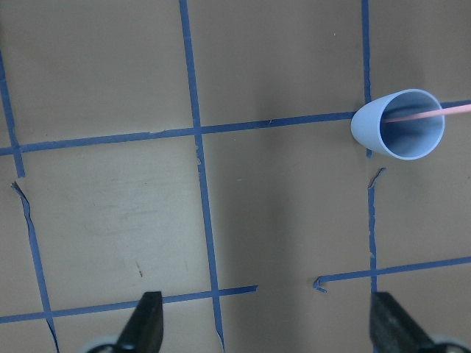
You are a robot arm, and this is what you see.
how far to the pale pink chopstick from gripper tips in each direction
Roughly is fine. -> right by 23 centimetres, up by 11 centimetres and forward by 24 centimetres
